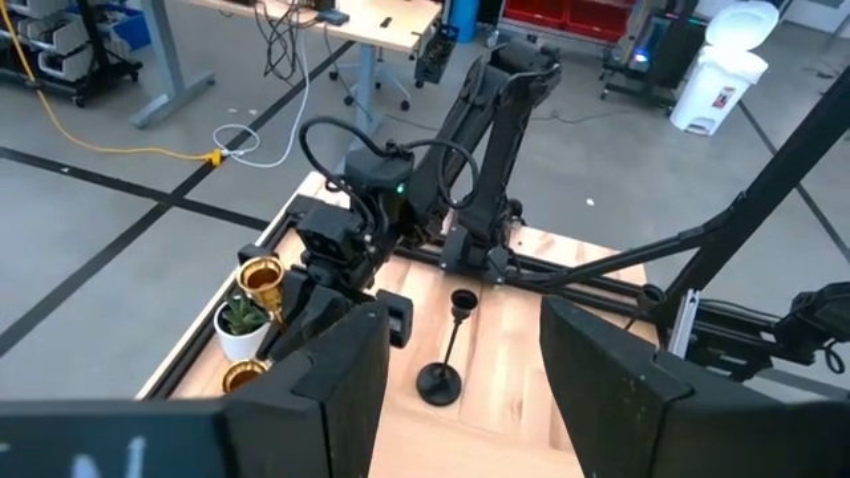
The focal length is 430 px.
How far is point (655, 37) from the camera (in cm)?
383.5
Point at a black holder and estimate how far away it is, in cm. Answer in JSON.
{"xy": [438, 379], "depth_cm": 64.7}
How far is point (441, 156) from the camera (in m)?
0.494
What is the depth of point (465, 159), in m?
0.510
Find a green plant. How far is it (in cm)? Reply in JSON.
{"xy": [243, 316], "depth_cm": 59.5}
